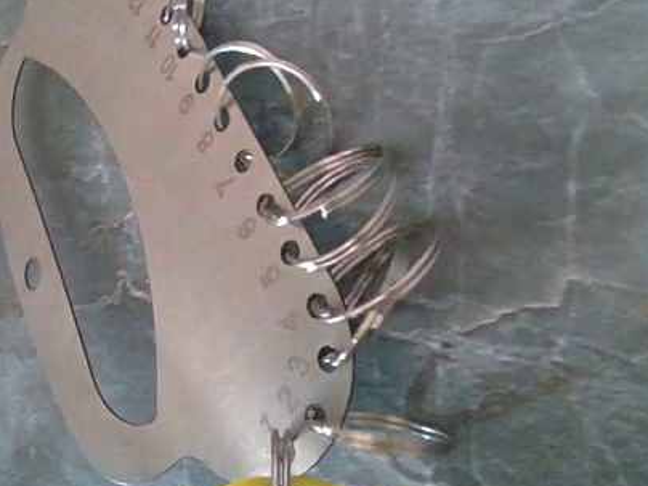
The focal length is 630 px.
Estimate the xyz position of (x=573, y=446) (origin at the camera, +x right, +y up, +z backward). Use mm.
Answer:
(35, -29, -89)

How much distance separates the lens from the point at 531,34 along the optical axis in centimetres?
9.1

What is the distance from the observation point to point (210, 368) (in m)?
0.119

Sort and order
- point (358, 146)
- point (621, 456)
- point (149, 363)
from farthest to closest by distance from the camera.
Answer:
1. point (149, 363)
2. point (358, 146)
3. point (621, 456)

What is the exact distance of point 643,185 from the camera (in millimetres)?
83

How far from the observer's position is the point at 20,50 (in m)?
0.173

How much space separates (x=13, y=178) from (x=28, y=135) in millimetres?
14

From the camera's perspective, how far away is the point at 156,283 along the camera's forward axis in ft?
0.424

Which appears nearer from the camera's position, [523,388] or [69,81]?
[523,388]

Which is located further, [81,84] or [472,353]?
[81,84]

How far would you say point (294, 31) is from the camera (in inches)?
4.64

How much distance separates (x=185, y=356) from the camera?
0.123 m

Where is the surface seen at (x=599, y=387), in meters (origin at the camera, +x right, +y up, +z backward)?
(0.037, -0.020, -0.086)

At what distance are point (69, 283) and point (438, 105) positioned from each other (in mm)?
116

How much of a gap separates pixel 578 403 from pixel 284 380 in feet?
0.152

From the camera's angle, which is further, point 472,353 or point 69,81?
point 69,81

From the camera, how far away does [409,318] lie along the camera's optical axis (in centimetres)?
10.4

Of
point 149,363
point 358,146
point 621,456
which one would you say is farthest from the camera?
point 149,363

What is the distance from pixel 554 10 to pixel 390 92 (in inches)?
1.07

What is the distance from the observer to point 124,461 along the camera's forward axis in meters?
0.144

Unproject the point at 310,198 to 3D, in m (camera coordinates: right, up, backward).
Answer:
(-0.002, 0.008, -0.109)

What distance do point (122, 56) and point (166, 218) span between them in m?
0.040

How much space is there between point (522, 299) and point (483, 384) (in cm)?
1.5
